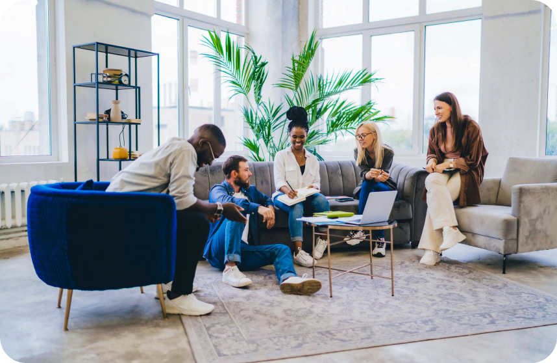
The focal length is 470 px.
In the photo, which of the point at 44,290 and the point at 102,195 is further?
the point at 44,290

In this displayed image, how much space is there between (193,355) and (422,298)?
1463 mm

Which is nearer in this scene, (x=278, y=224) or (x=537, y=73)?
(x=278, y=224)

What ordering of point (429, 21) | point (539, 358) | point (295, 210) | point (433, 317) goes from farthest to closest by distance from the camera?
point (429, 21), point (295, 210), point (433, 317), point (539, 358)

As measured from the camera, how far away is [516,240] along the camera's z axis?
341 cm

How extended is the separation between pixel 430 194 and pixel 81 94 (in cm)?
348

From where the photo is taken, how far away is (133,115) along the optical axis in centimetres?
526

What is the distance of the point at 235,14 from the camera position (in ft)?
22.4

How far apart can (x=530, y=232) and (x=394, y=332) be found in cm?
179

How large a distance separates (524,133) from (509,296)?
3275mm

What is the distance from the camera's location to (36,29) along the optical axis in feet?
15.0

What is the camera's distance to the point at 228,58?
17.9ft

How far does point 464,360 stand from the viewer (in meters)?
1.96

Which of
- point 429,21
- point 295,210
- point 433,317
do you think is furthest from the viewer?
point 429,21

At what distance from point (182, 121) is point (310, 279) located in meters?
3.90

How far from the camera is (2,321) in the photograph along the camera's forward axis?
2408mm

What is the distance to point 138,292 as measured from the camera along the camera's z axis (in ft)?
9.56

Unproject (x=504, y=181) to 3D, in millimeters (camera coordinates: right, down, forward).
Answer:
(1982, -3, 4125)

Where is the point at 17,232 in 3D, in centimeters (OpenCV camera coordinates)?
(-237, 46, 427)

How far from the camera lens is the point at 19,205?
4121 millimetres

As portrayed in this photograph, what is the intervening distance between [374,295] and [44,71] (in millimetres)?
3855

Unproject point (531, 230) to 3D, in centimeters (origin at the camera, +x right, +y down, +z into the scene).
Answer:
(186, 36, 345)

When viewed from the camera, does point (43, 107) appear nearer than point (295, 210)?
No
